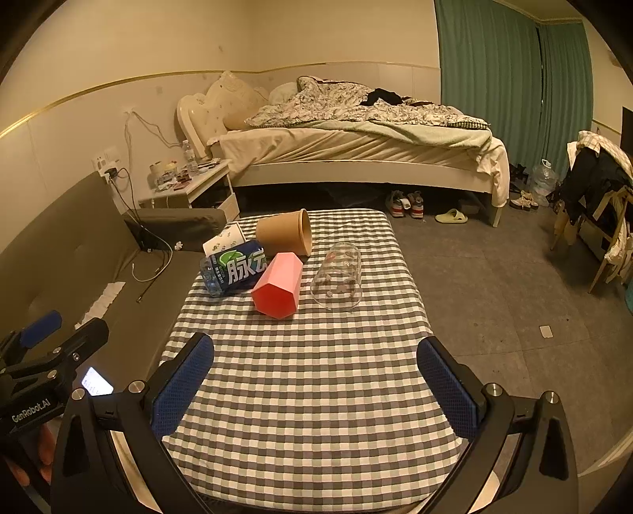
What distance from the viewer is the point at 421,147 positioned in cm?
117.7

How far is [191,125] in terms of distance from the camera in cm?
124.4

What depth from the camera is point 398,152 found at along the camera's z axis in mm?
1227

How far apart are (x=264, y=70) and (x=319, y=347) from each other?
10.054 ft

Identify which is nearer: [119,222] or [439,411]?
[439,411]

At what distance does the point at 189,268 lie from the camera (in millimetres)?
792

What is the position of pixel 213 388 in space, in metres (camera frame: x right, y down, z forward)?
(-0.134, 0.160, 0.267)

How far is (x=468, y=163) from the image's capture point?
1.153 meters

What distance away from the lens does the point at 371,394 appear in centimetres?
25.1

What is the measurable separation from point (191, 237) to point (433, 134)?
132.1 cm

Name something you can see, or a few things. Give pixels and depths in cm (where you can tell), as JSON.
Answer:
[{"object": "checkered table", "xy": [308, 395], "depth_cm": 25.8}, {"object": "pink faceted cup", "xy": [279, 286], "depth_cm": 31.8}, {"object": "clear glass", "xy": [337, 276]}, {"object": "blue bottle", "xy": [233, 271], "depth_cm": 37.0}, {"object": "white patterned paper cup", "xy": [224, 240], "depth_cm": 42.2}, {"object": "brown paper cup", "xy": [285, 236], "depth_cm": 40.9}]

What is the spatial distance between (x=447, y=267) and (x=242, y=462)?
1.213 meters

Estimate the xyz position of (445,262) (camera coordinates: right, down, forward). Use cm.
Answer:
(67.5, -1.4, 114.9)

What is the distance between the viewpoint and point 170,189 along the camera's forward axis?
1.029m

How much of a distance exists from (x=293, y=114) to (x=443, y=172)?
989mm

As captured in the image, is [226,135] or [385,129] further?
[226,135]

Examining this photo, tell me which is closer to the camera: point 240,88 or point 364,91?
point 364,91

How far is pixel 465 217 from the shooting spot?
1.406 meters
